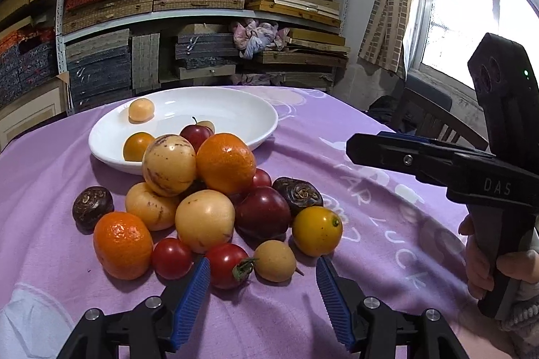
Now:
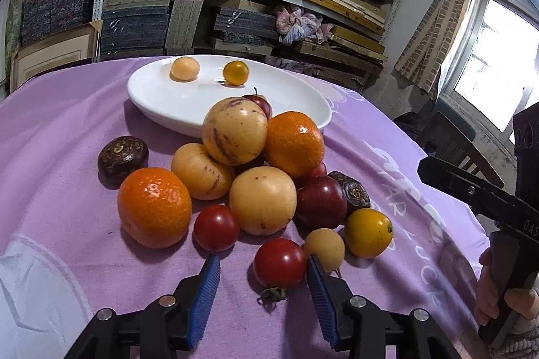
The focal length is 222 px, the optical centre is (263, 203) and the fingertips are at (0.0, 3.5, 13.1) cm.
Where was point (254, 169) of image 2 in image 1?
[191, 194]
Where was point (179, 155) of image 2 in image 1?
[129, 195]
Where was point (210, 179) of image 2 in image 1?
[154, 212]
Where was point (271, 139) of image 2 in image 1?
[200, 165]
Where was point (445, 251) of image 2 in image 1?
[423, 229]
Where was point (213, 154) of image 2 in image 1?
[154, 189]
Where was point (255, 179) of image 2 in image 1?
[189, 204]
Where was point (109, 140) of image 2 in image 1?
[79, 193]
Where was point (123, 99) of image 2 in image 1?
[89, 152]
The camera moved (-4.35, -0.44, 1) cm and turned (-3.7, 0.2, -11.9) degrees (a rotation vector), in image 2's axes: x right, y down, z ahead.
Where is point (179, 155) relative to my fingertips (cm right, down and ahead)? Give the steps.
Match in image 1: (129, 195)
Lens distortion: too large to triangulate
Depth ≈ 13.3 cm
Right of the camera ≈ -5.4 cm
Down from the camera ≈ -3.1 cm
Offset = (right, down, depth) - fingertips = (-5.4, -3.1, 13.3) - (0.0, 3.5, 13.1) = (-5.4, -6.6, 0.2) cm
If I closed now, would that point be between the fingertips? no
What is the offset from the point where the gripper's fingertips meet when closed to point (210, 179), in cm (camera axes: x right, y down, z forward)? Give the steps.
Match in image 1: (154, 212)
Lens distortion: too large to triangulate
Depth ≈ 13.2 cm
Right of the camera = (x - centre x) * depth / focal length = (210 - 263) * 13.2 / 222 = -3.2 cm
Down from the camera = (y - centre y) * depth / focal length = (179 - 203) * 13.2 / 222 = -1.4 cm
Offset = (right, down, depth) - fingertips = (-3.2, -1.4, 13.2) - (0.0, 3.5, 13.1) = (-3.2, -4.9, 0.1) cm
If I closed now, would that point be between the fingertips? no
